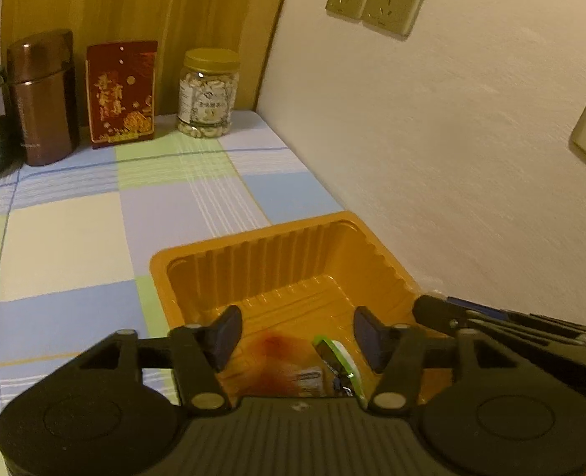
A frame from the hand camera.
Query: Can you tell how far the green-edged packet at (x=337, y=365) is from the camera?
A: 22.8 cm B: 32.1 cm
Result: A
Query: Tell me how far it is between the green-edged packet at (x=337, y=365) and pixel (x=536, y=71).
A: 50.7 cm B: 84.1 cm C: 30.6 cm
Result: C
Query: Work out how far the wall at (x=453, y=161) is from the camera's viewpoint.
A: 28.1 cm B: 45.7 cm
Result: A
Query: how far away is the red-orange wrapped snack at (x=274, y=360) from the camera in this shot
A: 38.5 cm B: 25.4 cm
Result: B
Query: How far from the camera would you say the gold lid at (x=211, y=60) is?
A: 9.9 cm B: 20.1 cm C: 40.6 cm
Result: C
Query: Determine the distance from the orange ribbed plastic tray at (x=266, y=261) to the red box at (x=122, y=94).
A: 32.8 cm B: 66.0 cm C: 16.3 cm D: 132.5 cm
Result: A
